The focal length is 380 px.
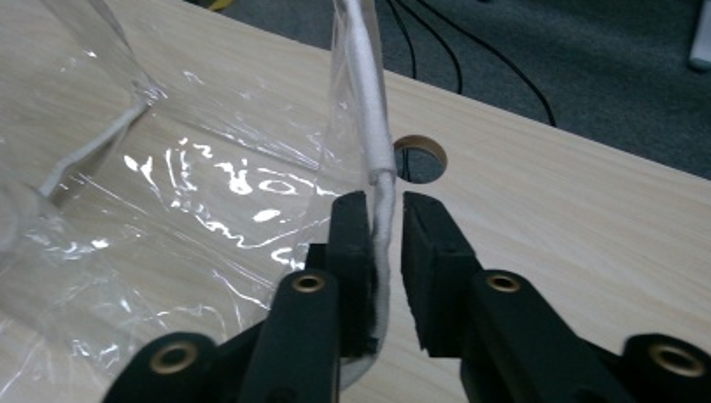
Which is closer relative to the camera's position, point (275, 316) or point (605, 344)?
point (275, 316)

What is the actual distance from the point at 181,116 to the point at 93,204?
10.4 cm

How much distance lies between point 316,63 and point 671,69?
1450mm

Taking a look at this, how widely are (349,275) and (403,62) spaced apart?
1317 millimetres

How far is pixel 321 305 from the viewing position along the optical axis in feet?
0.213

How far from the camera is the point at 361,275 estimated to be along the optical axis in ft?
0.250

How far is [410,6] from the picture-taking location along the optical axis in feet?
4.688

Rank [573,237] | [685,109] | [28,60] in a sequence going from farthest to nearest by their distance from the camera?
1. [685,109]
2. [28,60]
3. [573,237]

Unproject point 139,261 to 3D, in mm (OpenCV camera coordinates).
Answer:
(-159, 44, 276)

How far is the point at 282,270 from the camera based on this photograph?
275mm

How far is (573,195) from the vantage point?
308 millimetres

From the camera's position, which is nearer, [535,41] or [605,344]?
[605,344]

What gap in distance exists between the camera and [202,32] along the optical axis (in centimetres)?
40.0

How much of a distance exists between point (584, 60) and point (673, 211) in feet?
4.015

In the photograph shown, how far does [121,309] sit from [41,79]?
26.4cm

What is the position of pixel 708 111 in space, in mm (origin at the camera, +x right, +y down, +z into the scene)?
(1098, -281, 1188)

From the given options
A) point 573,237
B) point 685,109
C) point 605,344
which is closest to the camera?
point 605,344

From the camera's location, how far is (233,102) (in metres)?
0.353

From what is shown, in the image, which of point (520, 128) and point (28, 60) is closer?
point (520, 128)

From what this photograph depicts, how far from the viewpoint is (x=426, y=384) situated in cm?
24.1

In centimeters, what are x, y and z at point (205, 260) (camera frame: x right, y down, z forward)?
(-11.0, 4.3, 27.8)

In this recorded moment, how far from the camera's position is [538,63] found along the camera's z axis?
128.3 cm

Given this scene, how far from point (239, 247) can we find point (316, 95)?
16.2 centimetres
